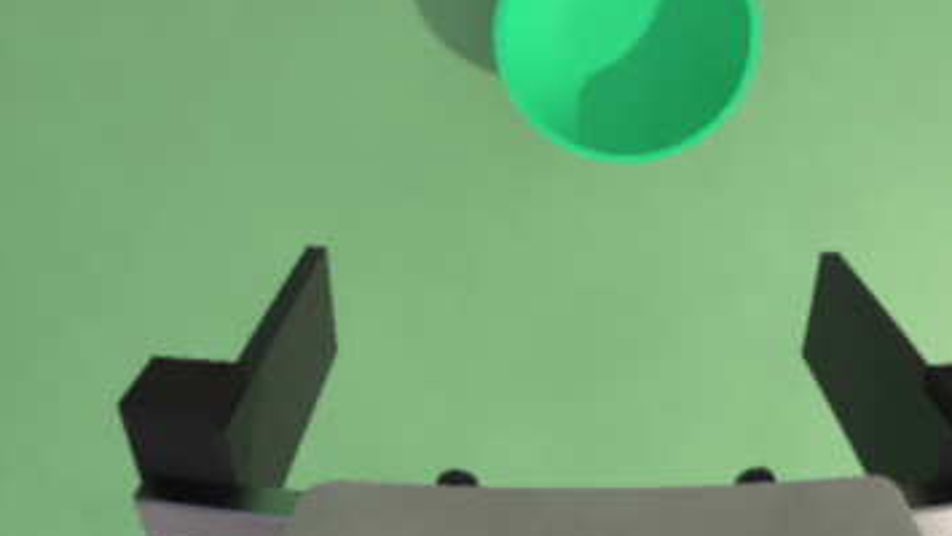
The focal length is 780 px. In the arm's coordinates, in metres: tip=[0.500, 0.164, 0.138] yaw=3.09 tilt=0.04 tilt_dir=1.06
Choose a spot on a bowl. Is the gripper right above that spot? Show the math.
Bowl: at (626, 33)
Spot straight below the gripper: (562, 111)
Offset right in the image ≈ 0.022 m
Offset up in the image ≈ 0.025 m
Image right, in the arm's axes = (cos(yaw), sin(yaw)) = (cos(3.09), sin(3.09)) = (-0.999, 0.052)
Image up, in the arm's axes = (-sin(yaw), cos(yaw)) = (-0.052, -0.999)
Move = offset right * image right + offset up * image up = 0.022 * (-0.999, 0.052) + 0.025 * (-0.052, -0.999) = (-0.023, -0.024) m
Target = tip + move = (0.500, 0.164) + (-0.023, -0.024) = (0.477, 0.140) m
Length of the move = sqrt((-0.023)^2 + (-0.024)^2) = 0.033 m
Lined up (within 0.02 m)? 0.033 >= 0.02, so no
